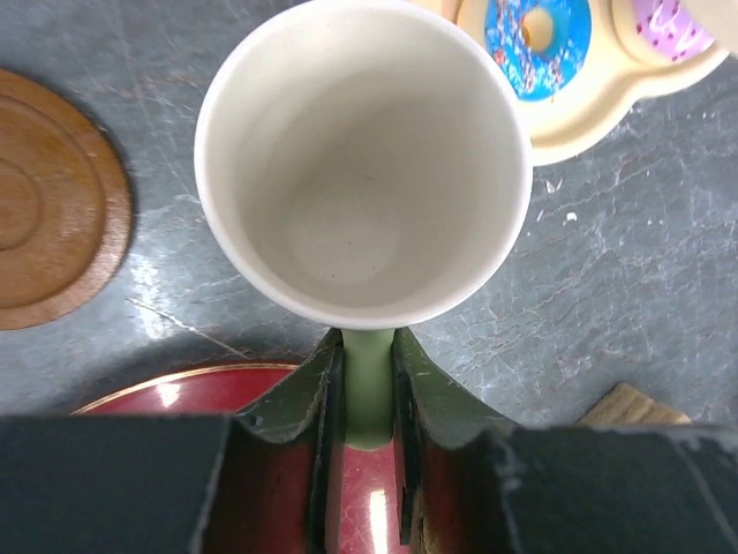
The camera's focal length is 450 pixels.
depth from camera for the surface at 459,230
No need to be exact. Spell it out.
Fourteen centimetres

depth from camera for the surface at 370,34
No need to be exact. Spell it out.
Eleven centimetres

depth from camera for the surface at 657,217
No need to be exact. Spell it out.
Thirty centimetres

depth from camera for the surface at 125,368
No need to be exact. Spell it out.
Twenty-three centimetres

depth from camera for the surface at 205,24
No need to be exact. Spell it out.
Twenty centimetres

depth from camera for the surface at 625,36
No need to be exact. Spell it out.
Twenty-five centimetres

